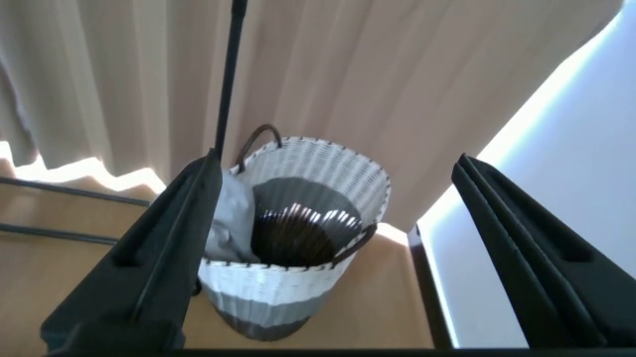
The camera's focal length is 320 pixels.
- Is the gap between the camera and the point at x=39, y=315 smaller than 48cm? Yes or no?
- no
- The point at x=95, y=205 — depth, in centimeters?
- That's 102cm.
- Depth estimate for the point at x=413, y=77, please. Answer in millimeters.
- I'd estimate 889mm.
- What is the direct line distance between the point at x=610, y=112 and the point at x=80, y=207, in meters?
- About 1.49m apart.
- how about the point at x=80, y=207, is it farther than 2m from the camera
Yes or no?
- no
